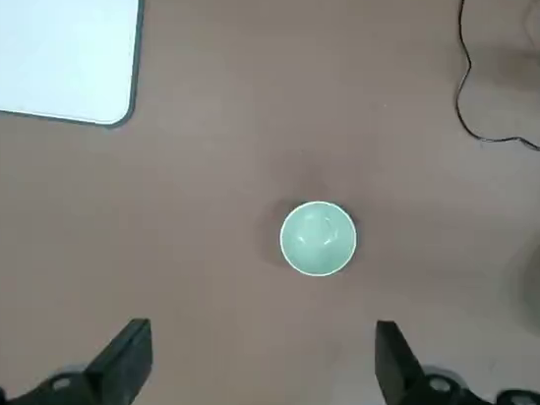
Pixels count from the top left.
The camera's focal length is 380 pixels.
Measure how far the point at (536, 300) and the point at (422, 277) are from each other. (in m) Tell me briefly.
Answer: That's roughly 0.209 m.
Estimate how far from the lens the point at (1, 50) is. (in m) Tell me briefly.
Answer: It's about 0.634 m away.
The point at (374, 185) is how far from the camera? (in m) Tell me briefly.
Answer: About 0.640 m.
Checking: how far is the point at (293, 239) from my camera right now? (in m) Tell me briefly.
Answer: I'd say 0.635 m.
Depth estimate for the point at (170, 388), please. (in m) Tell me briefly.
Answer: I'd say 0.692 m.
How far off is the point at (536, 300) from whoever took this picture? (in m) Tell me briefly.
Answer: It's roughly 0.648 m from the lens.
